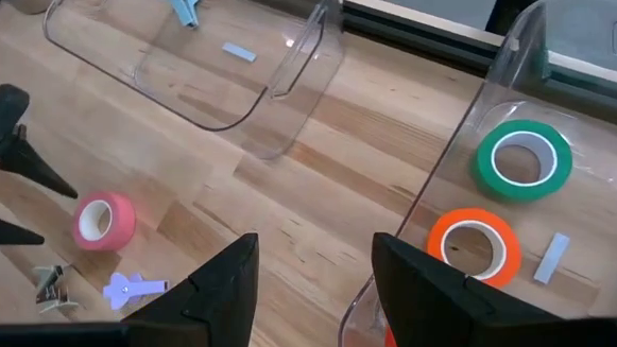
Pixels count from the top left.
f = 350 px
Up or down, going by the wrist camera, to point the end effector at the light blue staple remover at (190, 20)? Answer: up
Is the pink tape roll at (96, 239) inside 20 cm of the manipulator's finger tips? Answer: no
Do we move right or left to line up with the light blue staple remover at (190, 20)? Answer: left
Tell me whether the jaws would still fall short of the light blue staple remover at (190, 20) once pushed 13 cm along their axis. Answer: yes
